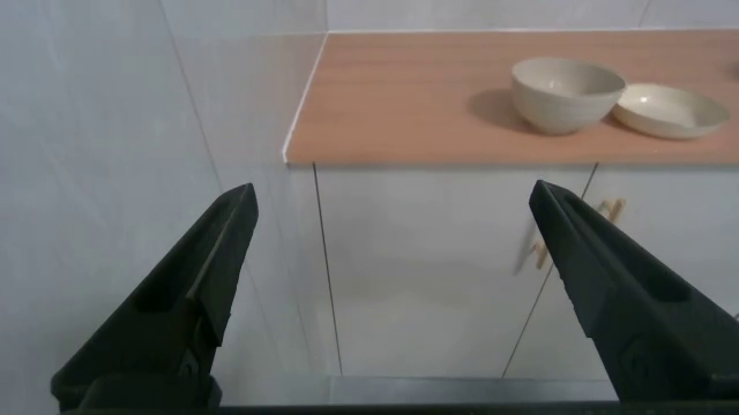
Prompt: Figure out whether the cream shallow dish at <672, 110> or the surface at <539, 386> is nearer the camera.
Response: cream shallow dish at <672, 110>

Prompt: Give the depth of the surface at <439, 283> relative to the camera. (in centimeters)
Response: 68.7

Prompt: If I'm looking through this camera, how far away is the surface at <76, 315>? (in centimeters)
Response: 15.9

